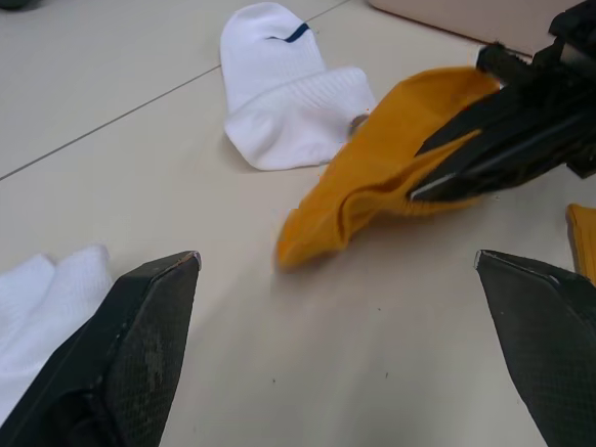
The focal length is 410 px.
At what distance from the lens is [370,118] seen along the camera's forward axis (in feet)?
0.687

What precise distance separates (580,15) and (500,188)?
6.3 centimetres

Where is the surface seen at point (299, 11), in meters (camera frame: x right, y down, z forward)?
(0.002, -0.214, 0.409)

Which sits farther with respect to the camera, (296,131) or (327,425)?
(296,131)

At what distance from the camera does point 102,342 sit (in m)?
0.061

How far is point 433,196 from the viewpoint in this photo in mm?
152

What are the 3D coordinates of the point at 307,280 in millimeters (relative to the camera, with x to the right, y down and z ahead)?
(4, 26, 185)

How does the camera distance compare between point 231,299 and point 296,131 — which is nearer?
point 231,299

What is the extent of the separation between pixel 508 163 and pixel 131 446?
0.464ft

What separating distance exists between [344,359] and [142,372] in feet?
0.353

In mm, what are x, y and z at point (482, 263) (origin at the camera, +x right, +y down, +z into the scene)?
(45, 10, 99)

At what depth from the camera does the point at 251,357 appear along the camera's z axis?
15.9cm

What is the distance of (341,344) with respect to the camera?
0.165 metres

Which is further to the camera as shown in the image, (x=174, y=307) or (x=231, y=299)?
(x=231, y=299)

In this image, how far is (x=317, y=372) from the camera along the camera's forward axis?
0.156 meters

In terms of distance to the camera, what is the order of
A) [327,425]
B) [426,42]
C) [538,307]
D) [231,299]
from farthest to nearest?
[426,42] > [231,299] > [327,425] > [538,307]

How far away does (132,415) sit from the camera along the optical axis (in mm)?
63

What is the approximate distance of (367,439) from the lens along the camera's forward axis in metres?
0.140

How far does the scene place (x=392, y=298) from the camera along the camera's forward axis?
180 mm

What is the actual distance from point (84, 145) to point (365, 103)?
174 mm

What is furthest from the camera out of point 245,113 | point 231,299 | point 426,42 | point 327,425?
point 426,42
